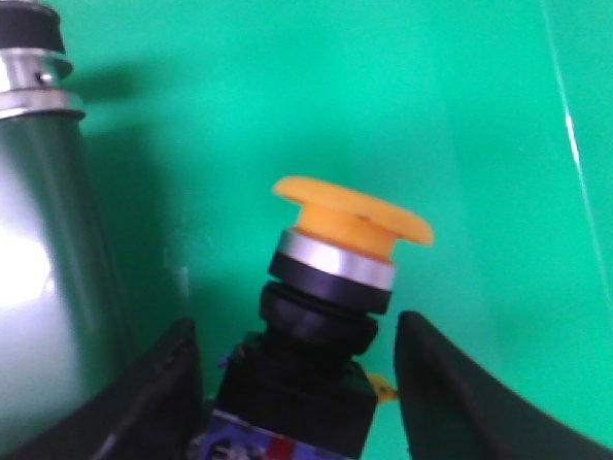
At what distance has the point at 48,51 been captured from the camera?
0.388ft

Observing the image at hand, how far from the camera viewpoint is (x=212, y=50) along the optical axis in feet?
0.624

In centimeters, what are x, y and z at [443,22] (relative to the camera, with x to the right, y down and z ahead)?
(5.7, -8.6, 21.2)

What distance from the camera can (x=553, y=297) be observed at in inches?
8.79

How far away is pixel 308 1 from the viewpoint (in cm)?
19.9

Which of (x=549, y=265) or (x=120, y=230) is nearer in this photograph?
(x=120, y=230)

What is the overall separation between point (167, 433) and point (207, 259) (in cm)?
10.4

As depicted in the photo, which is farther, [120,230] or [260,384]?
[120,230]

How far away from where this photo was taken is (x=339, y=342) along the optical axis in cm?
10.3

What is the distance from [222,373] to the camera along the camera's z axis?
7.55 inches

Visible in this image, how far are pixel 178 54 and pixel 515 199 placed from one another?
0.490ft

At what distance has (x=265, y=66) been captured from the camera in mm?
195

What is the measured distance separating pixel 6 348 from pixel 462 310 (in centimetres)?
16.5

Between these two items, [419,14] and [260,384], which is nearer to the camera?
[260,384]

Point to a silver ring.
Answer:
(11, 72)

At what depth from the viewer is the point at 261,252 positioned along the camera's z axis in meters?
0.194

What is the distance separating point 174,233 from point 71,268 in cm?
7.0

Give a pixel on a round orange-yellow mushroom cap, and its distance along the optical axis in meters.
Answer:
(351, 222), 0.108 meters

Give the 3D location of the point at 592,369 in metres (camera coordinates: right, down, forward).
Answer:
(0.125, 0.061, 0.228)
